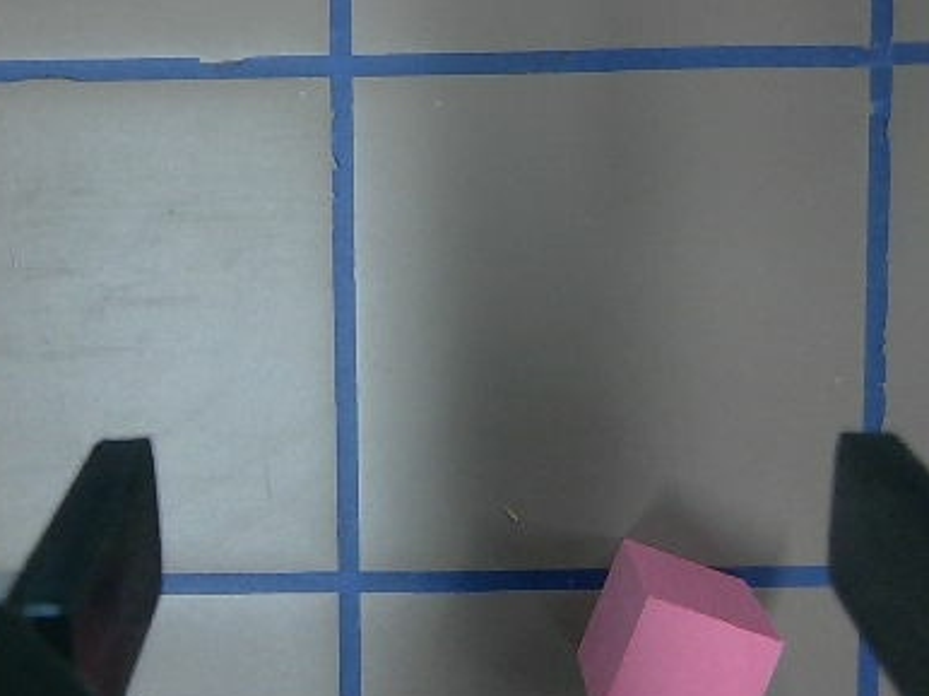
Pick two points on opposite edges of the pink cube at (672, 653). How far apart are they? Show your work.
Physical size ~ 7.8 cm
Endpoints: (590, 624), (767, 688)
Size in pixels = sqrt((767 - 590)**2 + (688 - 624)**2) = 188 px
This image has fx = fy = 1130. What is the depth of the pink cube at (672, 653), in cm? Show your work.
Distance from the camera = focal length * physical size / size in pixels = 1130 * 7.8 / 188 = 46.9 cm
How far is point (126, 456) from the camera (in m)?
0.14
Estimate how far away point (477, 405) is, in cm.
51.5
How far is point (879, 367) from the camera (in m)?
0.51
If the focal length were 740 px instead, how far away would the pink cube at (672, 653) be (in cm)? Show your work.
Distance from the camera = focal length * physical size / size in pixels = 740 * 7.8 / 188 = 30.7 cm
